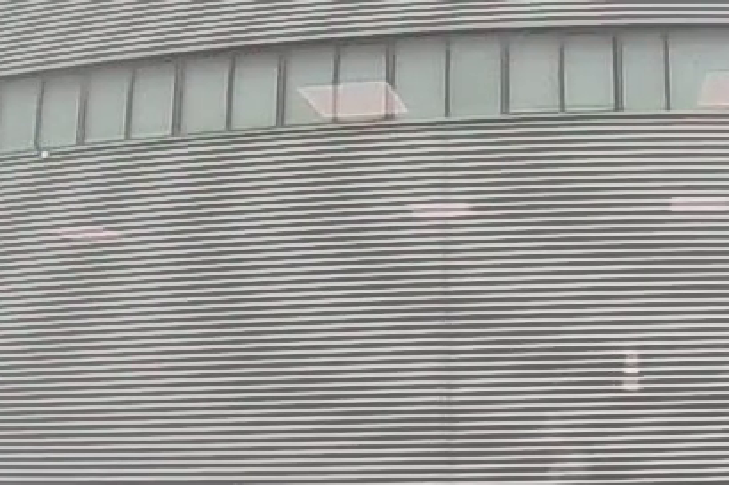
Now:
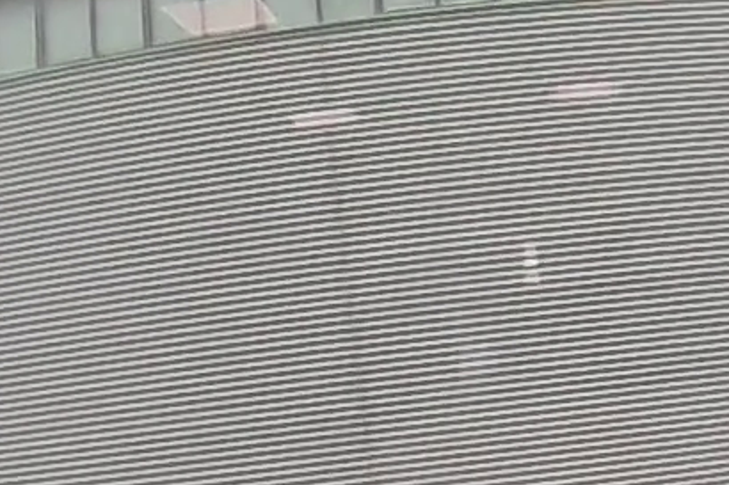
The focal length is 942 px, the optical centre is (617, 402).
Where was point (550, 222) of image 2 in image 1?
[660, 324]
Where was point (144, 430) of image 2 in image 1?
out of view
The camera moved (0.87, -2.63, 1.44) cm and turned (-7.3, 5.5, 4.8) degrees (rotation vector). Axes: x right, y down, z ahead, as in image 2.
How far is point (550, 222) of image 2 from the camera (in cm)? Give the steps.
Match in image 1: (660, 324)
Lens distortion: small
With the camera's turn undone = (660, 324) rotated by (7.3, -5.5, -4.8) degrees = (558, 202)
Disparity in y = 202 - 222 = -20 px
Pixels from centre = 202 - 402 = -200 px
Depth = (focal length · move down - pixels from centre · move ahead) / disparity = (942 · (-2.63) - (-200) · 1.44) / (-20) = (-2477.46 - (-288)) / (-20) = -2189.46 / (-20) = 109.5 cm
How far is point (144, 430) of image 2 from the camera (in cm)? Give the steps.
Match in image 1: out of view, so can't triangulate
Estimated depth ≈ 107.4 cm
